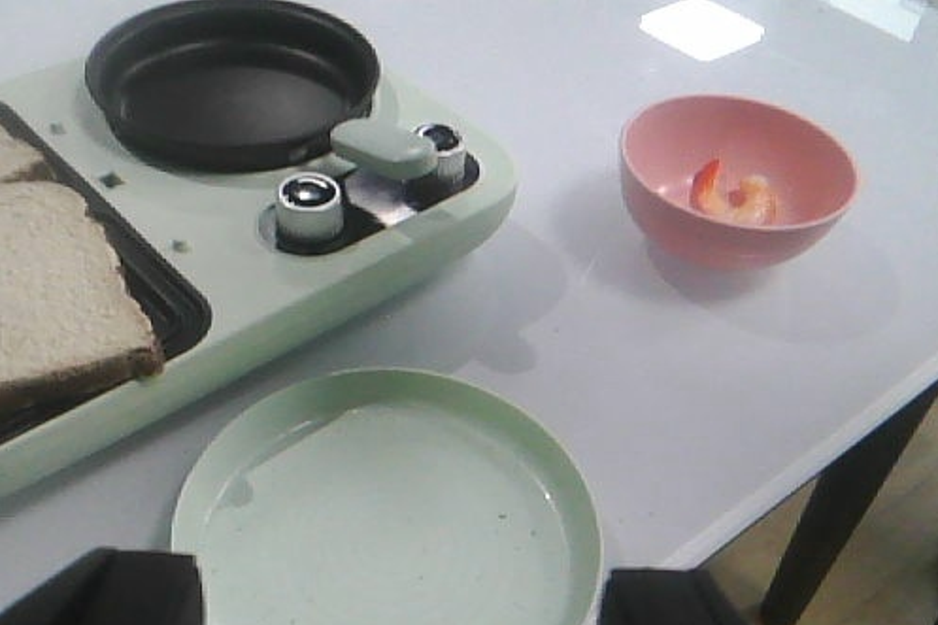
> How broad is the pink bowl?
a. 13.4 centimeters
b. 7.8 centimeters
a
